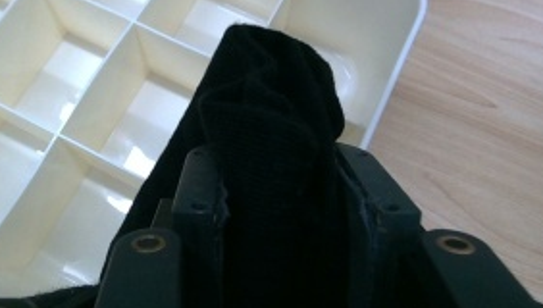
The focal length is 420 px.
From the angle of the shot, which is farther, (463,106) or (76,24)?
(463,106)

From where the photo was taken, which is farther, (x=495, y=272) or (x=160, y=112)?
(x=160, y=112)

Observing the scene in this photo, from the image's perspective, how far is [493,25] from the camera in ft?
0.876

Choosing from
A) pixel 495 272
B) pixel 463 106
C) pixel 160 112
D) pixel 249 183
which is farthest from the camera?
pixel 463 106

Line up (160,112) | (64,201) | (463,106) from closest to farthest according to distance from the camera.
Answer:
1. (64,201)
2. (160,112)
3. (463,106)

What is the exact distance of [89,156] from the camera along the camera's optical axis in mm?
182

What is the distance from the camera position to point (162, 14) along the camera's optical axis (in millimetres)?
215

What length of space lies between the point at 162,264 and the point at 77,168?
15.9 cm

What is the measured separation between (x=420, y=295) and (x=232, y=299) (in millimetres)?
35

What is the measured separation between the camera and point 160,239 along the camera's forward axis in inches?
2.79

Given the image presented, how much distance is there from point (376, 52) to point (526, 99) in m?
0.101

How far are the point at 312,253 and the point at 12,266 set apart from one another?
0.165 metres

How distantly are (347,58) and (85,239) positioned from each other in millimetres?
173

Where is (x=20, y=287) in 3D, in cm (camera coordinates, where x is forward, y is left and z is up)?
(17.4, 11.0, -5.9)

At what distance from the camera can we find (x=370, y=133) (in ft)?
0.504

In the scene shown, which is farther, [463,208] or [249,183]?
[463,208]

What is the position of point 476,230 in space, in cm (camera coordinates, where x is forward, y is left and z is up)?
(22.8, -10.7, -4.0)

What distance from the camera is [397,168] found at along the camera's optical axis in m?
0.234

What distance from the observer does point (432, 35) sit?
0.857 ft

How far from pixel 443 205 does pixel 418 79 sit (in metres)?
0.074

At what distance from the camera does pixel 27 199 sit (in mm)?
173

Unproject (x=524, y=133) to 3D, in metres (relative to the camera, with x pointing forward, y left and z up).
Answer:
(0.247, -0.143, 0.011)

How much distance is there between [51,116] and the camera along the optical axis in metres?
0.223
